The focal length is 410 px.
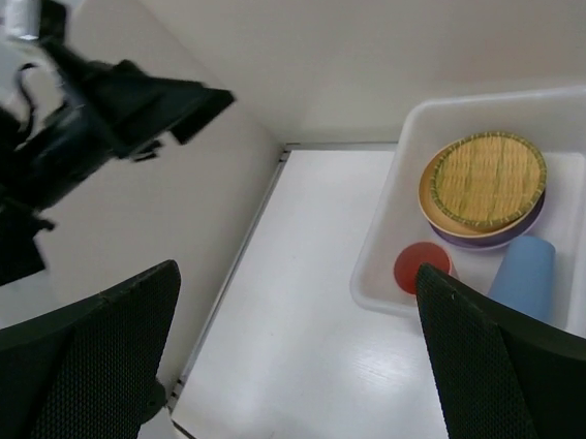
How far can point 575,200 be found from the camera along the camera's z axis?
0.61m

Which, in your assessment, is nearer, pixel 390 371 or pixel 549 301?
pixel 549 301

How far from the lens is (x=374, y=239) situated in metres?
0.65

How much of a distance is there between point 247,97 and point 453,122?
485 mm

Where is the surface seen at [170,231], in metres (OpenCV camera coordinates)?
(-0.272, 0.027, 0.913)

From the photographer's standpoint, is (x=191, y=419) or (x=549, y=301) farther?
(x=191, y=419)

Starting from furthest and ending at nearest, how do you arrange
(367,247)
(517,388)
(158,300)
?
(367,247) → (158,300) → (517,388)

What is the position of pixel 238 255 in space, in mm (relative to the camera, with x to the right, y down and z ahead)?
(-136, 91, 1025)

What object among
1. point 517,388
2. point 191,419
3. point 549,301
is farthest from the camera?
point 191,419

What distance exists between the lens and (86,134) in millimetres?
349

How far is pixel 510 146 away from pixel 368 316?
381mm

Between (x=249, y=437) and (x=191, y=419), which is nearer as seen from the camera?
(x=249, y=437)

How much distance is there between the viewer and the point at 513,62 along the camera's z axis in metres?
0.58

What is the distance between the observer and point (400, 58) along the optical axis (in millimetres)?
667

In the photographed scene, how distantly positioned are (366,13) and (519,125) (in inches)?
12.29

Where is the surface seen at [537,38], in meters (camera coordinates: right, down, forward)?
(0.332, -0.245, 0.527)

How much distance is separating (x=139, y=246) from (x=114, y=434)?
2.654ft

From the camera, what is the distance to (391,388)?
0.65 meters

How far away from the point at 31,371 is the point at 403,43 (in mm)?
678

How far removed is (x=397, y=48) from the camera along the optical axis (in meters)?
0.65

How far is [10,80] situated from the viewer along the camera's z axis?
5.175 ft

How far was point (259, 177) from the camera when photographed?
3.562 ft

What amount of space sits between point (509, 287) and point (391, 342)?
22.3 centimetres
